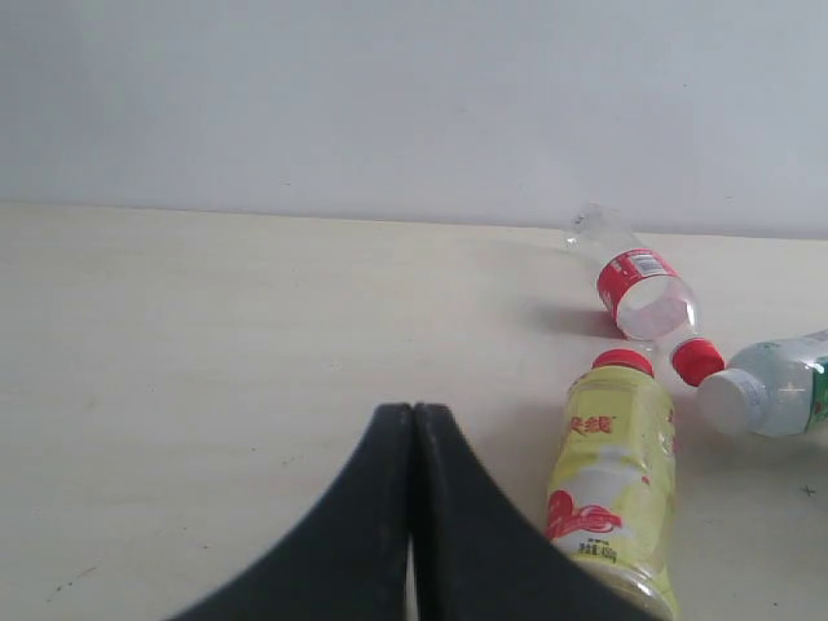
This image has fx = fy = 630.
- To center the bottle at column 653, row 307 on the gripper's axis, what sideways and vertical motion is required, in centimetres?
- right by 18.3 cm and down by 11.8 cm
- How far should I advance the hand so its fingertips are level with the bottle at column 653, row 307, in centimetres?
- 35.1 cm
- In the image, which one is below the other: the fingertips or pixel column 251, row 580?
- pixel column 251, row 580
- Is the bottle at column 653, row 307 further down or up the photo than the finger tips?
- up
